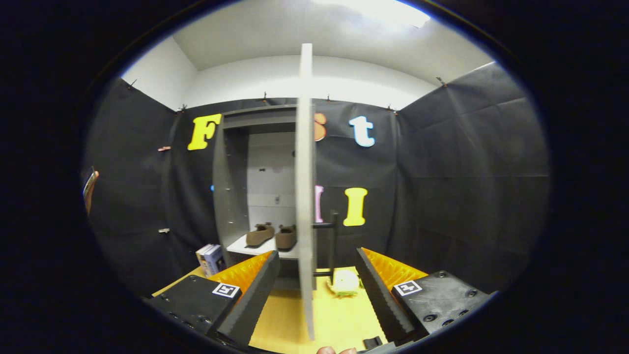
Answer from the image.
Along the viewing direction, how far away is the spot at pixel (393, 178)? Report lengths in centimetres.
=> About 113.7 centimetres.
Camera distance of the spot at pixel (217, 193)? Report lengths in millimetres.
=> About 512 millimetres.
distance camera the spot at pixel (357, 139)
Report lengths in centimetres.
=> About 109.9 centimetres.
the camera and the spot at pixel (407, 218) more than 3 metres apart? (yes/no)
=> No.
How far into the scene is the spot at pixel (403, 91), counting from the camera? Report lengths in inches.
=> About 47.5 inches.
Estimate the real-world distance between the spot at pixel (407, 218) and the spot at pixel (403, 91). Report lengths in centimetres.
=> About 138.1 centimetres.
